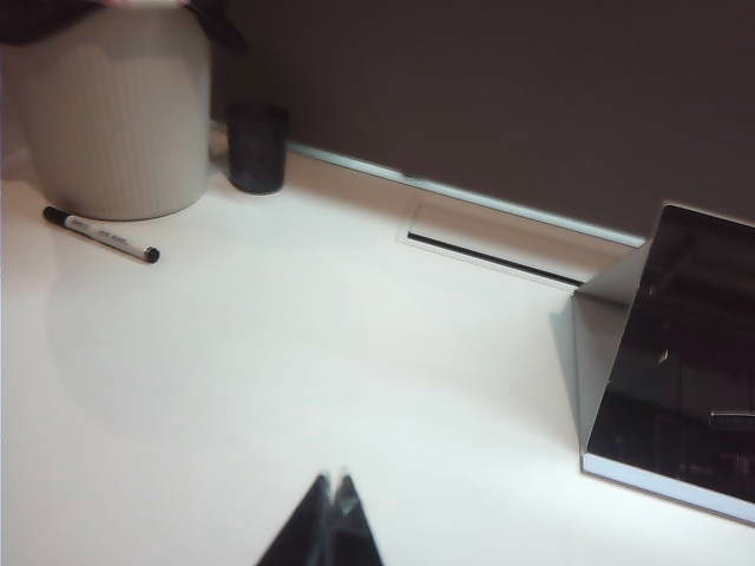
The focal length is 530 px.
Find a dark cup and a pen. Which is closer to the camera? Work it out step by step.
Dark cup: pixel (256, 146), depth ≈ 68.4 cm
Pen: pixel (100, 234), depth ≈ 57.8 cm
Depths: 57.8 < 68.4
Closer: pen
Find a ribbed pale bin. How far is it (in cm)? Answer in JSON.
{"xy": [112, 118], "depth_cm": 53.1}
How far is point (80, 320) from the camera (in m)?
0.496
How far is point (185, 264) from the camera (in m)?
0.583
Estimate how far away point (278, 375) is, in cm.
48.6
